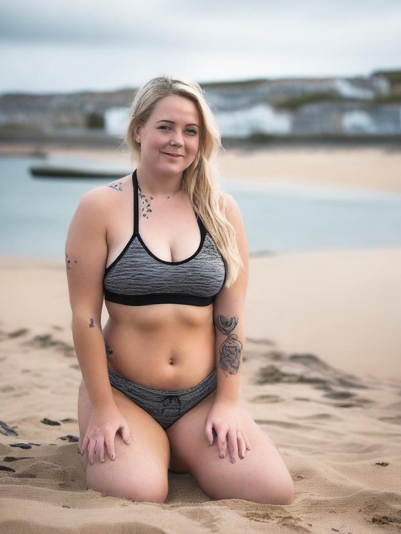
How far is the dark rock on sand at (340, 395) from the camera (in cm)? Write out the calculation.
Edges: (324, 395), (356, 395)
Actual size: about 19.3 cm
Apparent size = 356 - 324 = 32 px
Focal length: about 660 px
Depth = focal length * actual size / apparent size = 660 * 19.3 / 32 = 398.1 cm
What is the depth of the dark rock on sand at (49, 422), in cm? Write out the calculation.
Edges: (41, 420), (60, 425)
Actual size: about 10.6 cm
Apparent size = sqrt((60 - 41)^2 + (425 - 420)^2) = 20 px
Depth = focal length * actual size / apparent size = 660 * 10.6 / 20 = 349.8 cm
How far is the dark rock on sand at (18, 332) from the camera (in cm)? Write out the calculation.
Edges: (7, 336), (28, 330)
Actual size: about 17.9 cm
Apparent size = sqrt((28 - 7)^2 + (336 - 330)^2) = 22 px
Depth = focal length * actual size / apparent size = 660 * 17.9 / 22 = 537.0 cm
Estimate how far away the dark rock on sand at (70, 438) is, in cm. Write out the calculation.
Edges: (60, 437), (78, 440)
Actual size: about 9.1 cm
Apparent size = sqrt((78 - 60)^2 + (440 - 437)^2) = 18 px
Depth = focal length * actual size / apparent size = 660 * 9.1 / 18 = 333.7 cm
